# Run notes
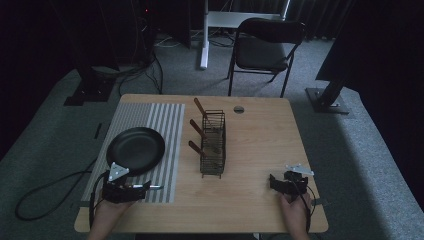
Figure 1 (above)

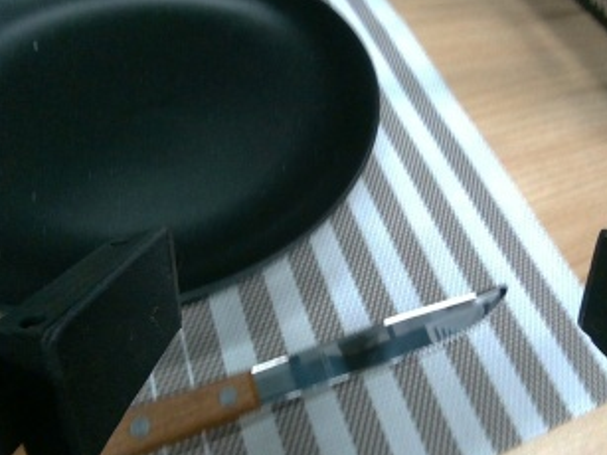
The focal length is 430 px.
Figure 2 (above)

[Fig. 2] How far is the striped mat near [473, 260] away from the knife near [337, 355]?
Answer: 7.4 cm or so.
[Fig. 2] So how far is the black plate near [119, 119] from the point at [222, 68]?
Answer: Approximately 5.7 cm.
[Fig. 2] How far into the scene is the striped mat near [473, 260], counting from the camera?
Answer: About 18.0 cm.
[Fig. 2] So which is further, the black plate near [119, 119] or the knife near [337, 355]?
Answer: I think the black plate.
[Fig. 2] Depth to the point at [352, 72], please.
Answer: Roughly 20.5 cm from the viewpoint.
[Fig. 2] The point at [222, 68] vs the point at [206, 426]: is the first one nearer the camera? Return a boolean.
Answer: False
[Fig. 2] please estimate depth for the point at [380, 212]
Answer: I'd estimate 19.2 cm.
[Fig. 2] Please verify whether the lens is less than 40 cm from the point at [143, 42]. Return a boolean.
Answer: True
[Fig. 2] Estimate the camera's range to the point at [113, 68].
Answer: Looks like 22.2 cm.
